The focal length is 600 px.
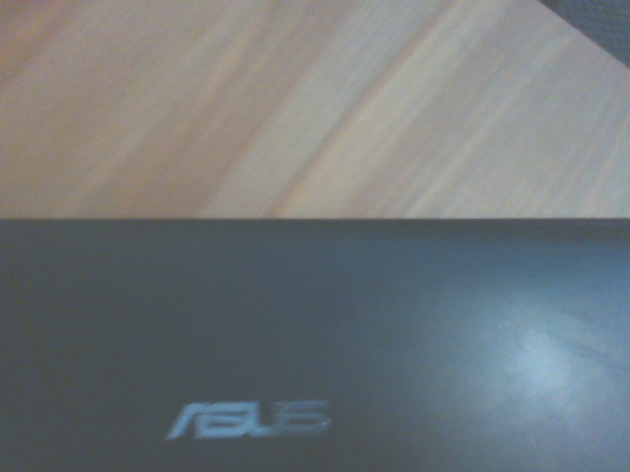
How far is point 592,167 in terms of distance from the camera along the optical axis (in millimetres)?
221

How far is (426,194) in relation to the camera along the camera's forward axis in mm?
208

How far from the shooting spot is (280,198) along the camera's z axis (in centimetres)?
19.9

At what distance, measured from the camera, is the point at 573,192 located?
0.218 m
